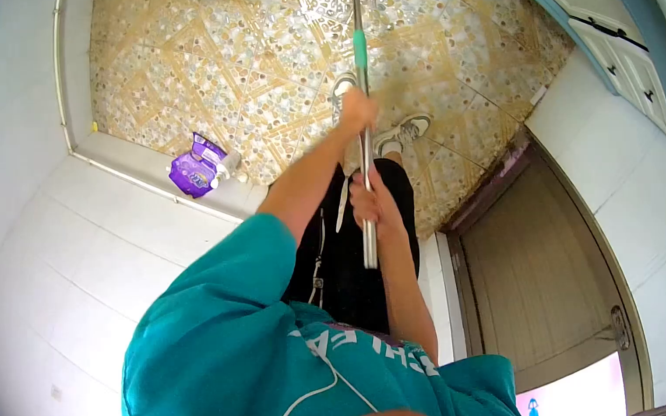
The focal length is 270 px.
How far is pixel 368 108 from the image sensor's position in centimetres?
47.6

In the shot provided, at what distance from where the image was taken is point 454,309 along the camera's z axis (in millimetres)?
1102

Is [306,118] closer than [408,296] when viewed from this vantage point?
No

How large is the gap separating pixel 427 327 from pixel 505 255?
0.86 meters

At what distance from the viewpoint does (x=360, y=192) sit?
46.7cm

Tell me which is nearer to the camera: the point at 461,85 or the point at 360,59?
the point at 360,59

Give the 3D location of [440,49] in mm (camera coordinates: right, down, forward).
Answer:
(395, -591, 814)

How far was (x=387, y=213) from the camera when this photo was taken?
0.45 m

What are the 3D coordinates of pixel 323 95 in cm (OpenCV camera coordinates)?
(-4.1, -44.6, 100.3)

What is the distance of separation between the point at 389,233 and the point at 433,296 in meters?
0.96

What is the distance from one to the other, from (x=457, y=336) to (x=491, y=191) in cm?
71.6

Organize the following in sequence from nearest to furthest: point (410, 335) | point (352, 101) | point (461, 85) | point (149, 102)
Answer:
point (410, 335)
point (352, 101)
point (461, 85)
point (149, 102)

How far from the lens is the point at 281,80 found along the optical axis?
0.96 meters

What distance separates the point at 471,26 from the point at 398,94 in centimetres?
41.7

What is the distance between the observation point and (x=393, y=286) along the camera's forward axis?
17.05 inches

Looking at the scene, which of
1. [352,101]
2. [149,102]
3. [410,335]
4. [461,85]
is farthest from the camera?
[149,102]

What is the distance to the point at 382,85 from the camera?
3.138 feet

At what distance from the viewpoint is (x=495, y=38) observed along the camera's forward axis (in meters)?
0.73

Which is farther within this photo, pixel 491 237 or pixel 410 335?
pixel 491 237

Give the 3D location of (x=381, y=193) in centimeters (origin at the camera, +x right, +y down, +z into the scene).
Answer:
(8.4, -2.5, 46.1)

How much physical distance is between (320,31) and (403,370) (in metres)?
1.00

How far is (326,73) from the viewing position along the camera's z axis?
0.94 meters

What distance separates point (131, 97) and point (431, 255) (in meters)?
1.77
